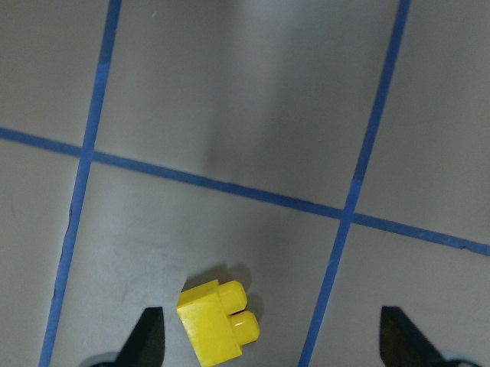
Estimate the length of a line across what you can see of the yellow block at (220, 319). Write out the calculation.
True size ≈ 5.5 cm
Edge pixels: (187, 333), (243, 310)
Size in pixels = √((243 − 187)² + (333 − 310)²) = 61 px
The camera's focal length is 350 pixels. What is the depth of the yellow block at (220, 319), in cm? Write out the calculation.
Depth = focal length × true size ÷ size in pixels = 350 × 5.5 ÷ 61 = 31.6 cm
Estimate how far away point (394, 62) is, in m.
0.31
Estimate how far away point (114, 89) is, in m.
0.30
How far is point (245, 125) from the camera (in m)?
0.31
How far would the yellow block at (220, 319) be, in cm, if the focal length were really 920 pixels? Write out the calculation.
Depth = focal length × true size ÷ size in pixels = 920 × 5.5 ÷ 61 = 83.0 cm
